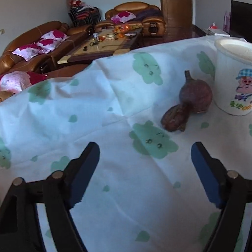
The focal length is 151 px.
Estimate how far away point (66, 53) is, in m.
2.064
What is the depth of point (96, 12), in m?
3.252
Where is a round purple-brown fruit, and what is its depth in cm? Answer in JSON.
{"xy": [196, 94], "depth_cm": 18.1}
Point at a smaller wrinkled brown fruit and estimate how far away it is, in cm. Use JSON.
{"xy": [175, 118], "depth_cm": 17.0}
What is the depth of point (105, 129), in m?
0.197
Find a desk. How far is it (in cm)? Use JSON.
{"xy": [125, 178], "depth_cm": 14.3}
